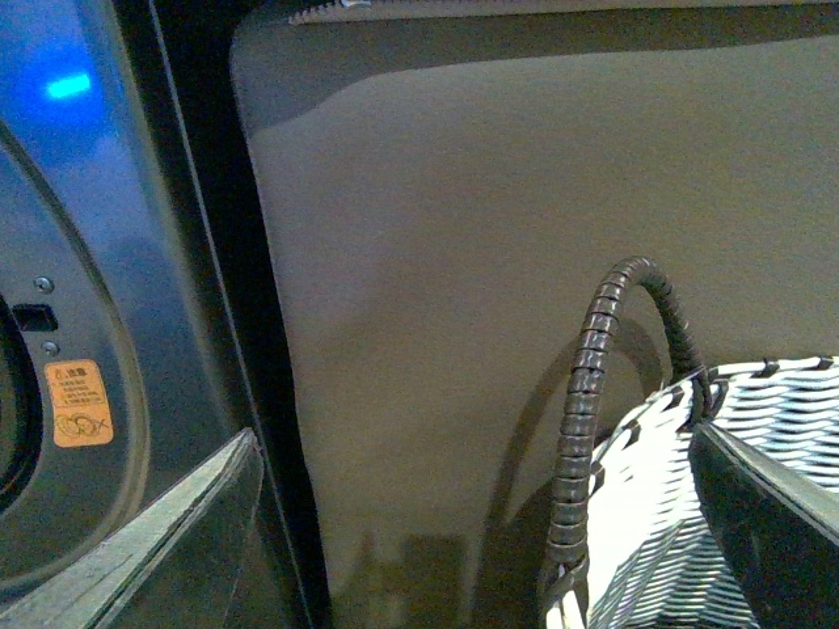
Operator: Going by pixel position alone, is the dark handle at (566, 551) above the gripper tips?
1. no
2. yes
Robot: 1. no
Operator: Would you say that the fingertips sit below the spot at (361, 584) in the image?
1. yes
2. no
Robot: 2. no
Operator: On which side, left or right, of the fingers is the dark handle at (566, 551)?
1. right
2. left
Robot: 1. right
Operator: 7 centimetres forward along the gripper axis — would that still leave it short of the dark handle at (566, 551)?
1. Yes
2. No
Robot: 2. No
